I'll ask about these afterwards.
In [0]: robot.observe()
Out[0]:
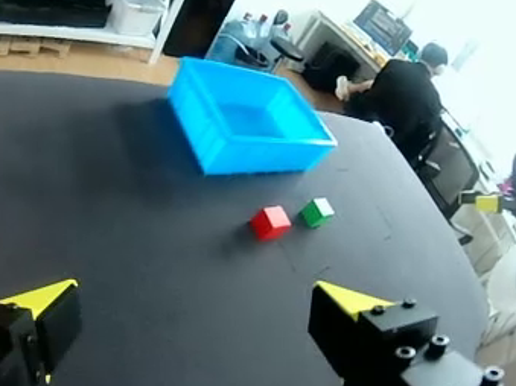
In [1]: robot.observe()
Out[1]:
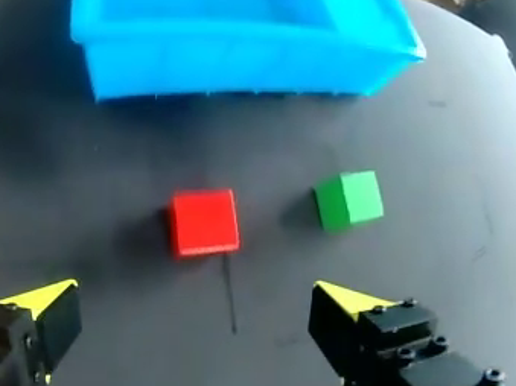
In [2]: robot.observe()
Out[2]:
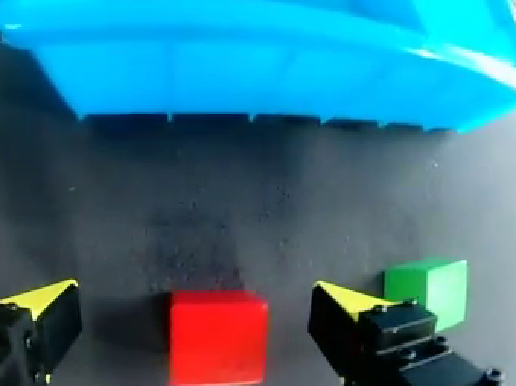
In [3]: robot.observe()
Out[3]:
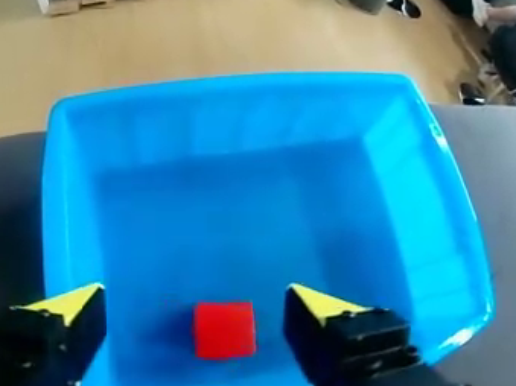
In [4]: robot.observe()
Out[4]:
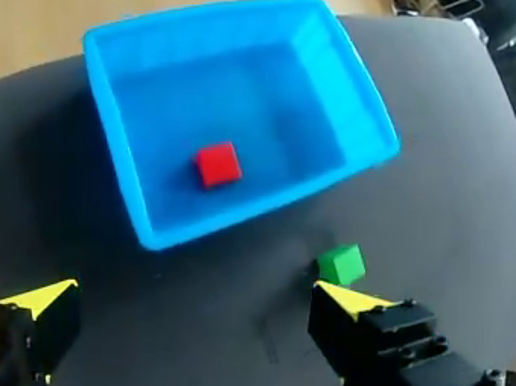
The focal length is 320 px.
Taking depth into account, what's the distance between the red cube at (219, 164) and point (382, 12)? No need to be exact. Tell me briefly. Measured point to point, the red cube at (219, 164) and point (382, 12) are 180 cm apart.
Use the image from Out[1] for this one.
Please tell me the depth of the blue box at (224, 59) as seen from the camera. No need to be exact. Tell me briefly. The depth of the blue box at (224, 59) is 17 cm.
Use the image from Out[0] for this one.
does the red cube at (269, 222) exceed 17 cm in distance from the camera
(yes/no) yes
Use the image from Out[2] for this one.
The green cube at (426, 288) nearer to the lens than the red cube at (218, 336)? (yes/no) no
